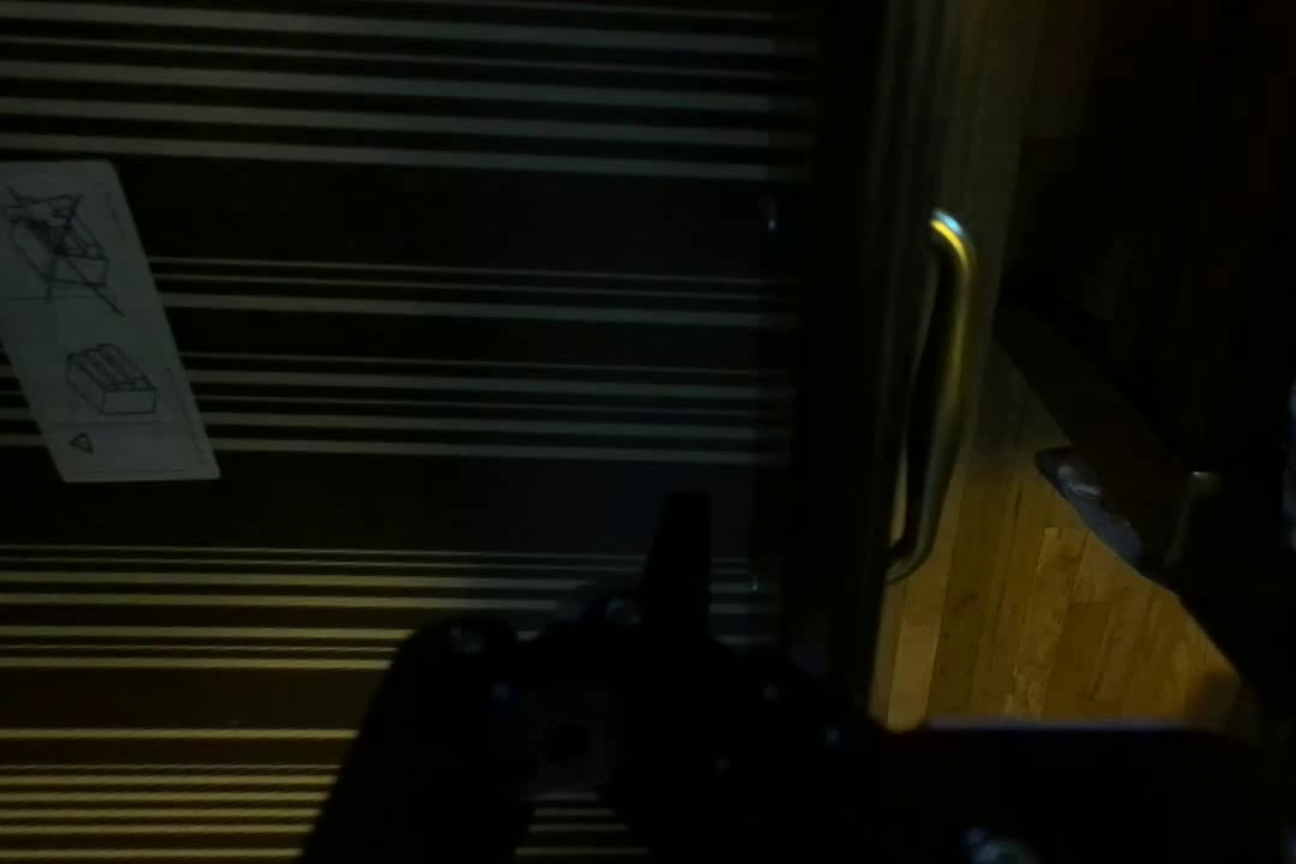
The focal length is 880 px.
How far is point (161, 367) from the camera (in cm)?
25.8
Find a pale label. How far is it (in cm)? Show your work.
Location: (109, 324)
Endpoints: (24, 162), (136, 482)
Span in pixels = sqrt((136 - 24)^2 + (482 - 162)^2) = 339 px
Actual span ≈ 9.6 cm
Depth = focal length * actual span / span in pixels = 880 * 9.6 / 339 = 24.9 cm
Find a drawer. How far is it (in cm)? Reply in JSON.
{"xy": [480, 504], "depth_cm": 28.4}
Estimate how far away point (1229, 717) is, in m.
1.452
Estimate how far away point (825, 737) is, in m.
0.086
